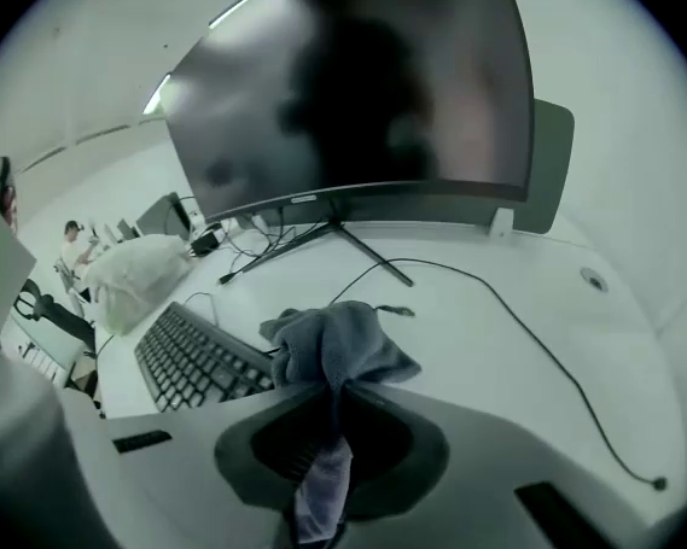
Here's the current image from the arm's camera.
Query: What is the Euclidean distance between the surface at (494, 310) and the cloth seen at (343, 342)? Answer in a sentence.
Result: Measured point to point, the surface at (494, 310) and the cloth seen at (343, 342) are 19.8 cm apart.
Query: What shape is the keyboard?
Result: Rectangular
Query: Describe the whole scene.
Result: A gripper is holding a bluish-grey cloth over a white desk, with a black keyboard to the left and a large dark monitor behind. A black cable runs across the right side of the desk. In the background on the left, a person sits near other desks, and a pale bag-like bundle rests nearby.
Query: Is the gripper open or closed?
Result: The gripper looks closed, pinching part of the cloth.
